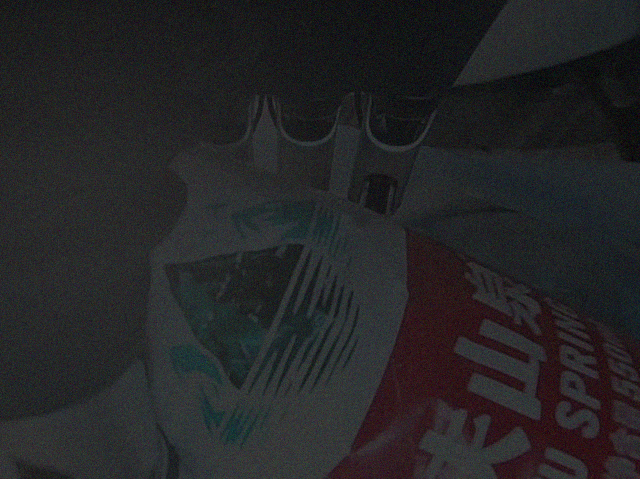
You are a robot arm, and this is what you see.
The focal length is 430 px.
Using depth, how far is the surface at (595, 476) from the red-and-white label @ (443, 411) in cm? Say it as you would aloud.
Three centimetres.
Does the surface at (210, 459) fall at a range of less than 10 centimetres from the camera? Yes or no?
Yes.
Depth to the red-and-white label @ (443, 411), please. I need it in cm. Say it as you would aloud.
Nine centimetres.
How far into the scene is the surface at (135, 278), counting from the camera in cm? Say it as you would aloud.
Seven centimetres.
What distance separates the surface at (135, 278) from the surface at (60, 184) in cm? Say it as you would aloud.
Two centimetres.
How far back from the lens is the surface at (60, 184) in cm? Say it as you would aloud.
Five centimetres.
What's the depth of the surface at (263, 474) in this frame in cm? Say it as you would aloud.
Eight centimetres.
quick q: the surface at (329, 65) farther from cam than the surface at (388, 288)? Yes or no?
No.
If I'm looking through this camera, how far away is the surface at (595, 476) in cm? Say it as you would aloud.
Nine centimetres.
